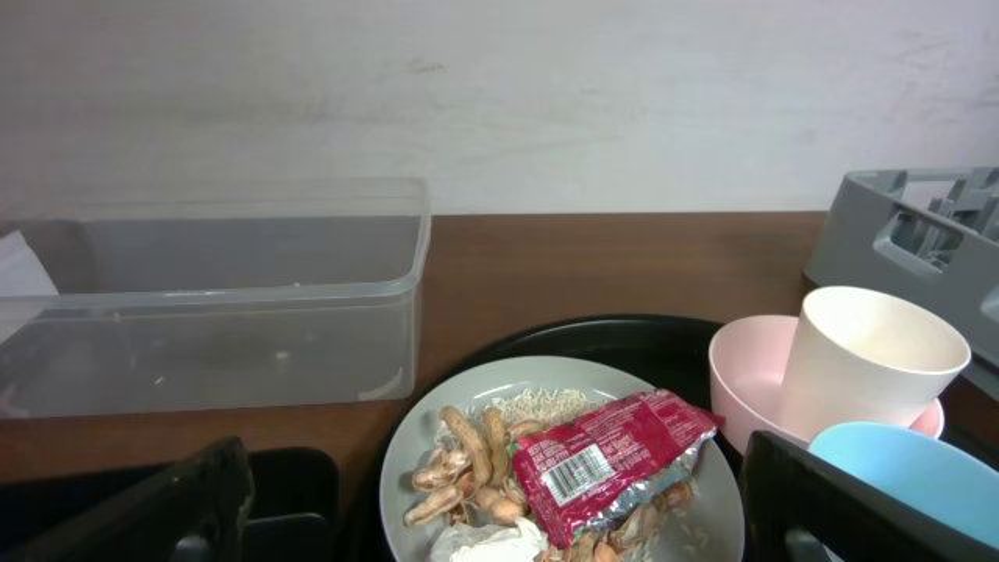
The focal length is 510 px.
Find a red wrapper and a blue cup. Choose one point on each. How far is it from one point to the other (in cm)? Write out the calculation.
Red wrapper: at (595, 465), depth ≈ 24.9 cm
Blue cup: at (907, 462), depth ≈ 21.0 cm
Offset in the image plane ≈ 12.5 cm
Depth offset = 24.9 - 21.0 = 3.9 cm
Total distance = √(offset in the image plane² + depth offset²) = √(12.5² + 3.9²) = 13.1 cm
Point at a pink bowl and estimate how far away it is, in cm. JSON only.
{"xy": [751, 344], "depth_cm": 34.2}
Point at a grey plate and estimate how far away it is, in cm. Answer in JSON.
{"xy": [497, 380], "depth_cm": 33.8}
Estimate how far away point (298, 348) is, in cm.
30.4
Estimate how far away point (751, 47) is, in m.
0.546
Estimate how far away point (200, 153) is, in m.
0.564
